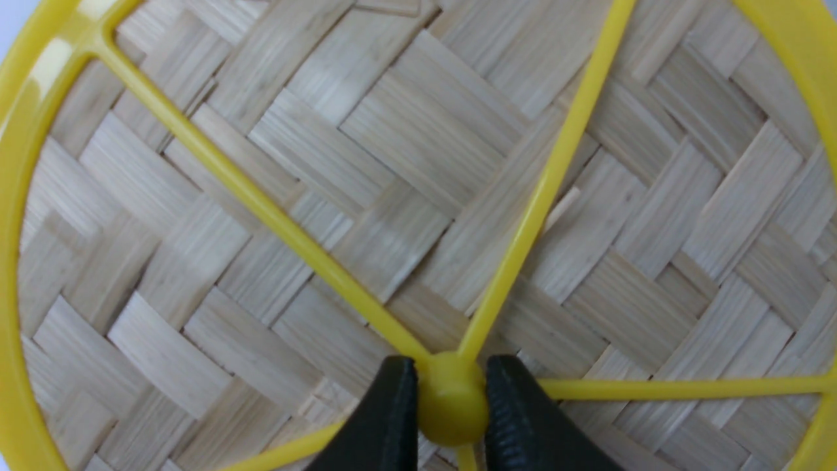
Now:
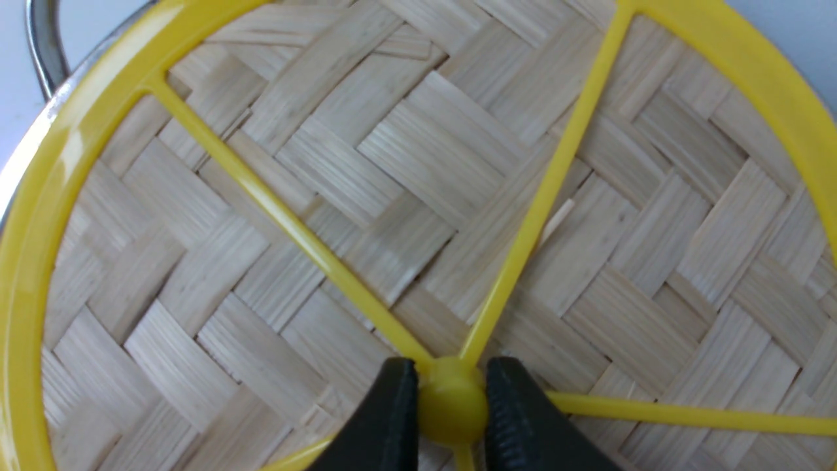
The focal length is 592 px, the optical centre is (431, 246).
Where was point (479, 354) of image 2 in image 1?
moved
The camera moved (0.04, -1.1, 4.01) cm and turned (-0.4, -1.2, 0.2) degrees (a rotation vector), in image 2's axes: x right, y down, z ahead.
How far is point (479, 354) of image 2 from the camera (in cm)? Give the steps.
Same point in image 1: it moved, so can't triangulate
Estimated depth ≈ 12.2 cm
